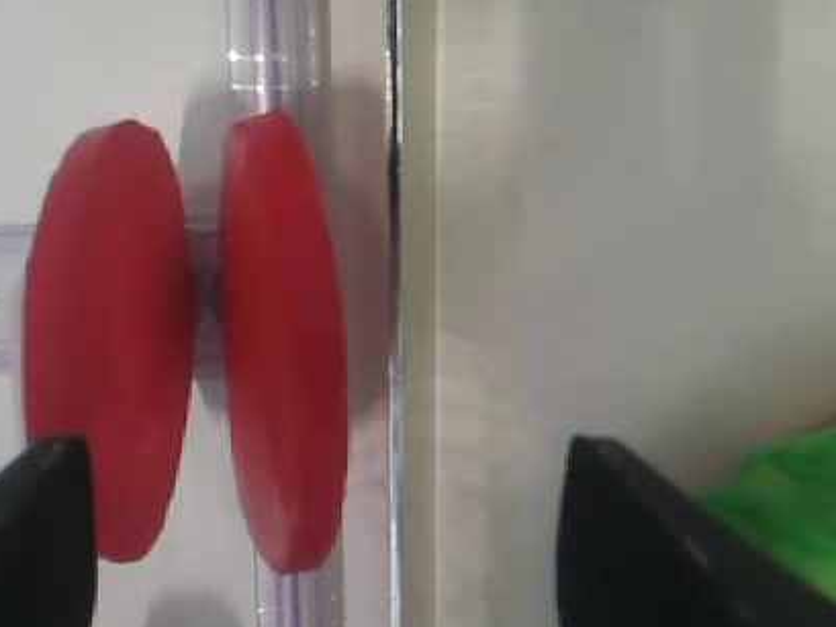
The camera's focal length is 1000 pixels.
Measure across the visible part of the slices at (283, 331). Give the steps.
Physical span ≈ 7.8 cm
Edges: (273, 111), (296, 572)
Span in pixels = sqrt((296 - 273)^2 + (572 - 111)^2) = 462 px
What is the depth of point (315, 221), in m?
0.159
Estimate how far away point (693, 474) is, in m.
0.228
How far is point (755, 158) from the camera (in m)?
0.212
